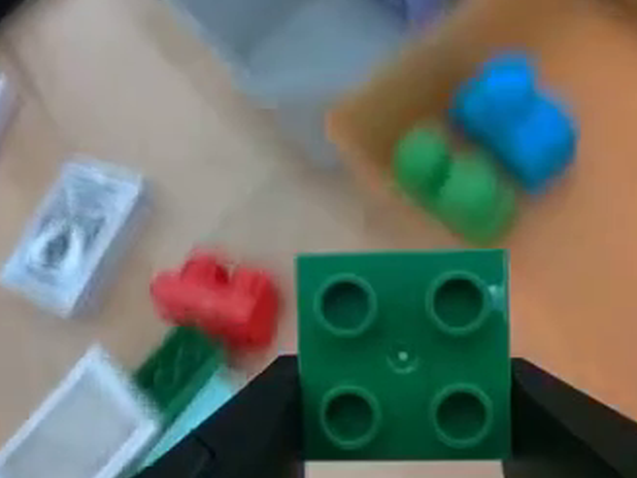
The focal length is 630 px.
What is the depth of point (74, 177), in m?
0.394
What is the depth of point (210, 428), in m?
0.076
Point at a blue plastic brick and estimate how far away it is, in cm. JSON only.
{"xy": [505, 115], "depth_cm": 29.0}
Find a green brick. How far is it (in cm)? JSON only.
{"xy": [402, 311], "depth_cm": 9.1}
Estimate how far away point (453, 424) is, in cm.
9.1
